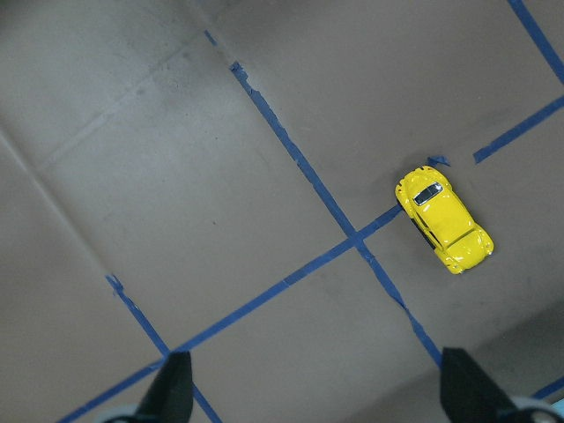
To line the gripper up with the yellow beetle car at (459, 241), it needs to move 6 inches to the right.
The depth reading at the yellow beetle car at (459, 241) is 15 inches.
